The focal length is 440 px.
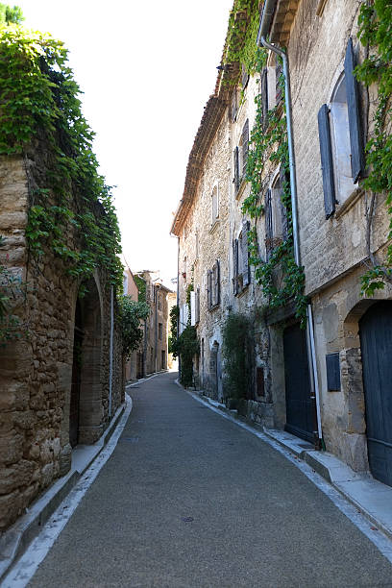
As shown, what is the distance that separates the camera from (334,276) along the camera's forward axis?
526cm

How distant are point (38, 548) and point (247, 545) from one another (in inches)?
60.0

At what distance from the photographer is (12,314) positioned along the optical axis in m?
3.50

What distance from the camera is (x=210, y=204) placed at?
15.9 metres

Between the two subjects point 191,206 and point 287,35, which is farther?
point 191,206

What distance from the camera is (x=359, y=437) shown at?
4.86m

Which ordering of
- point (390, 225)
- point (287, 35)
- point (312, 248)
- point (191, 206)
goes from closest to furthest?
1. point (390, 225)
2. point (312, 248)
3. point (287, 35)
4. point (191, 206)

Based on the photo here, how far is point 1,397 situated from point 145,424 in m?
6.09

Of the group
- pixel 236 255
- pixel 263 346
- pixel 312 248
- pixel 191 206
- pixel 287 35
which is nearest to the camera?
pixel 312 248

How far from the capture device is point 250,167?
959 cm

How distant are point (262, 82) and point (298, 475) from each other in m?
7.62

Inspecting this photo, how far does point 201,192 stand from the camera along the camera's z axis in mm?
18188

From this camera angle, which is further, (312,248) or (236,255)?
(236,255)

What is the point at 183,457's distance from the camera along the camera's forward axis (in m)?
6.07

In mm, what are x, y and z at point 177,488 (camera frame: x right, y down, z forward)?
(-199, 2066, 4672)

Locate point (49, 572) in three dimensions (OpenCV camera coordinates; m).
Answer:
(-0.95, 1.80, 2.85)

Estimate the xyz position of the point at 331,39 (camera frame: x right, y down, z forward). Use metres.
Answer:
(1.66, -3.11, 5.39)

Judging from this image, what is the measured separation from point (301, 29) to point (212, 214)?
29.1ft

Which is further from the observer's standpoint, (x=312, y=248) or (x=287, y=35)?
(x=287, y=35)

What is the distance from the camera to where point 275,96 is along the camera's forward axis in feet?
27.5

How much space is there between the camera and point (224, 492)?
14.9 ft

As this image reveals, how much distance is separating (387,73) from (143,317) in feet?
40.4

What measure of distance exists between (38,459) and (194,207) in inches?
672
